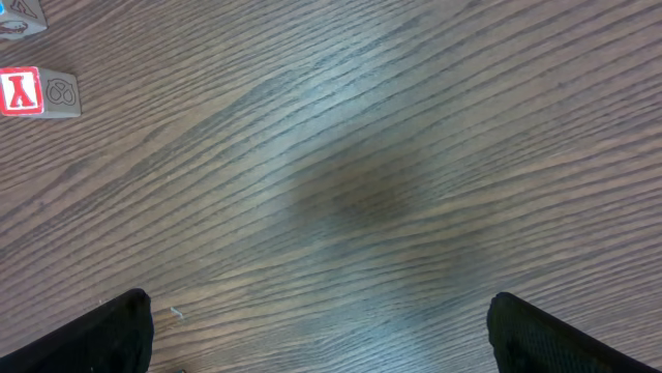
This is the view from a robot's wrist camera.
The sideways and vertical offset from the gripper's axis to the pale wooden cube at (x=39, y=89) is 187 mm left and 38 mm up.
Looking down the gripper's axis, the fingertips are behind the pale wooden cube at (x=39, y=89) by 148 mm.
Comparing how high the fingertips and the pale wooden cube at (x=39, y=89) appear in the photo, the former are lower.
